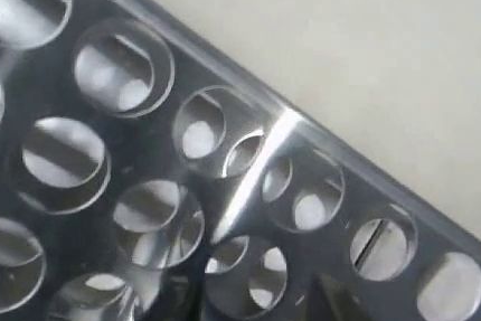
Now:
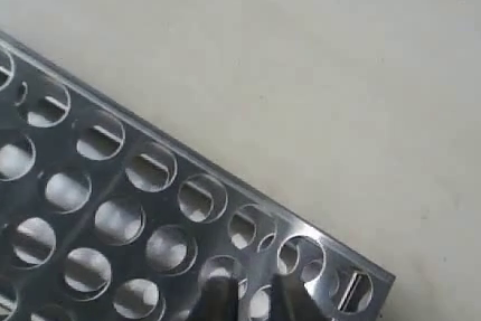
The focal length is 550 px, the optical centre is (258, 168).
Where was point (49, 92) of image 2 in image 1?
out of view
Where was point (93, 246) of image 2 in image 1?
[12, 211]
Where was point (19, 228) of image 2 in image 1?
out of view
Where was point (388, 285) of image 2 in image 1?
out of view
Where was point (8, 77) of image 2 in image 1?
out of view
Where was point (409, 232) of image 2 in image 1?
out of view
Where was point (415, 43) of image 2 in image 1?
out of view
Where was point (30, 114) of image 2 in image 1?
out of view
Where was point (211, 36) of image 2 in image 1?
out of view
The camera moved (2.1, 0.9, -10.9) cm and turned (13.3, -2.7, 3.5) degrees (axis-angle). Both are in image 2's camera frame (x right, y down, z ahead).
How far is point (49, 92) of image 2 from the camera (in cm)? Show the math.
Same point in image 1: out of view, so can't triangulate
Depth by eye ≈ 23.2 cm
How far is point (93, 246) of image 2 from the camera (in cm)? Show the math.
Same point in image 1: (12, 211)
Lens distortion: small
Without the rotation = (12, 211) rotated by (-13.3, 2.7, -3.5) degrees = (38, 357)
Parallax in y = 357 − 246 = 111 px
Pixels from centre = 357 − 168 = 189 px
Depth = (focal length × move down − pixels from centre × move ahead) ÷ parallax = (550 × 0.9 − 189 × (-10.9)) ÷ 111 = (495 − (-2060.1)) ÷ 111 = 2555.1 ÷ 111 = 23.0 cm
